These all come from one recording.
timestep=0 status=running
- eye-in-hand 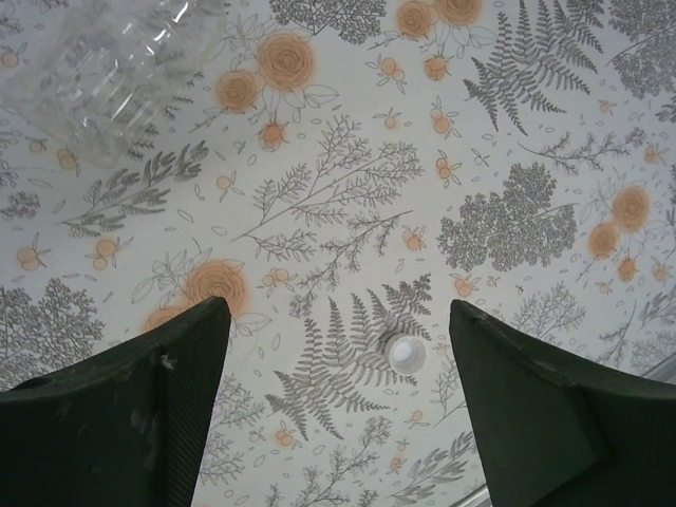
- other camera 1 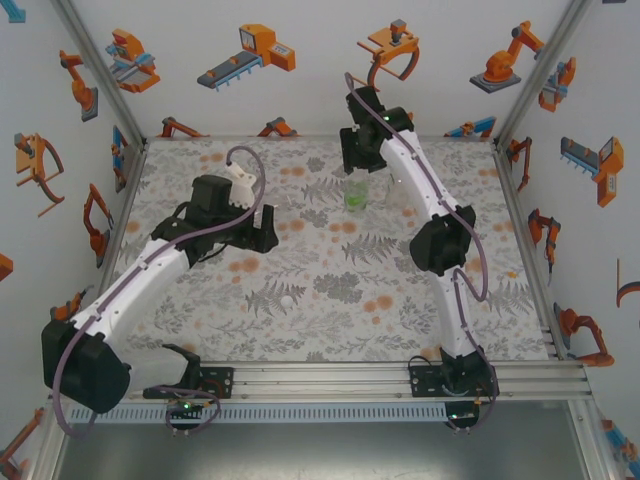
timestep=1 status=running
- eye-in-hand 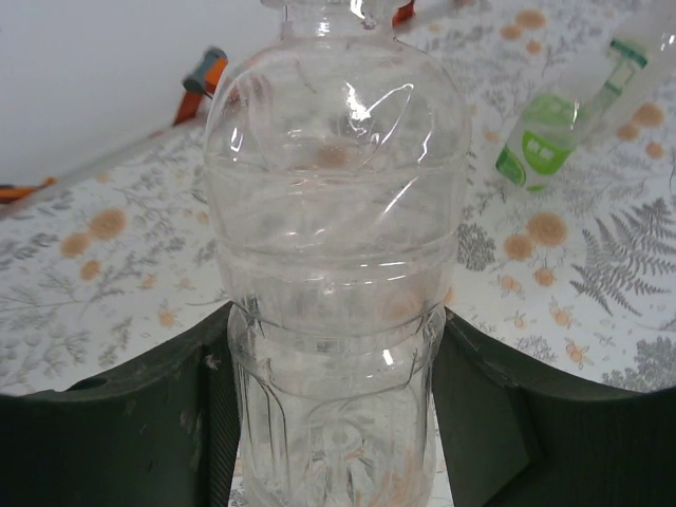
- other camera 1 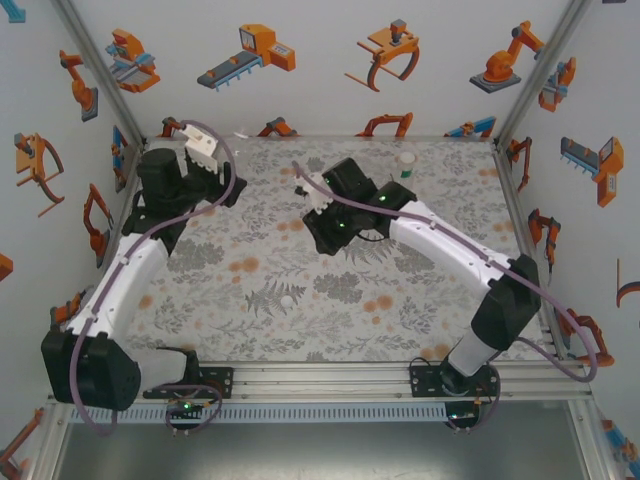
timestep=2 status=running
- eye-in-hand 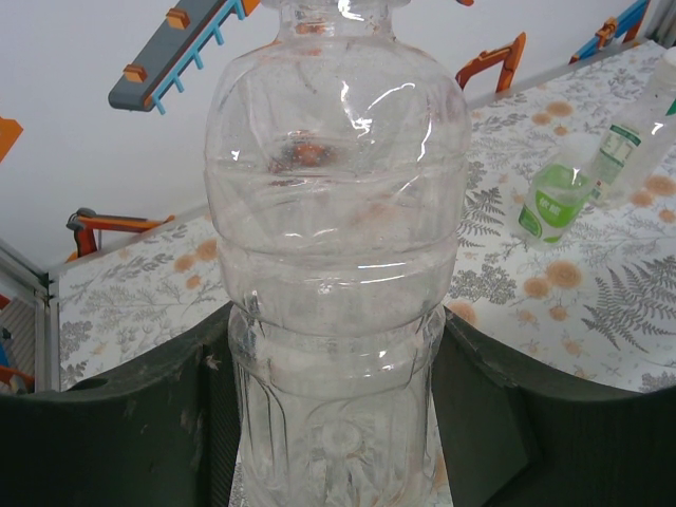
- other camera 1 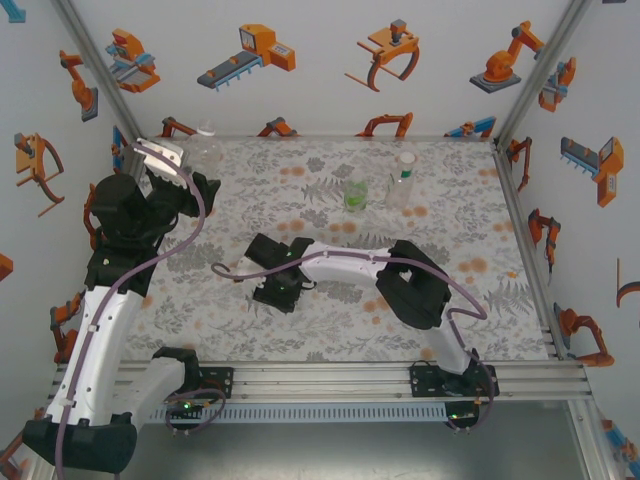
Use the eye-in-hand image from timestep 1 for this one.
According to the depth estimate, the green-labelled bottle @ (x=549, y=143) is 37 cm from the camera.
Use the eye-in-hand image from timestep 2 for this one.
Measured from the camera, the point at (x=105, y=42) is 47 cm away.
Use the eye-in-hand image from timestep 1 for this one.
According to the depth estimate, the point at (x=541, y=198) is 46 cm from the camera.
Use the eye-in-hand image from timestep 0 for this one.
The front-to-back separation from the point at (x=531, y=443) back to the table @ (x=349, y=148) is 23 cm.
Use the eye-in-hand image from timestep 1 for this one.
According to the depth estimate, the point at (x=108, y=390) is 7 cm from the camera.
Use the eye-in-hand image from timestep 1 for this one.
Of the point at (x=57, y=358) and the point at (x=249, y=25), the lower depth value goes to the point at (x=57, y=358).
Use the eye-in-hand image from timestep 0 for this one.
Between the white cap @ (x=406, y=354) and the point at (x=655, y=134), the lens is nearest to the white cap @ (x=406, y=354).
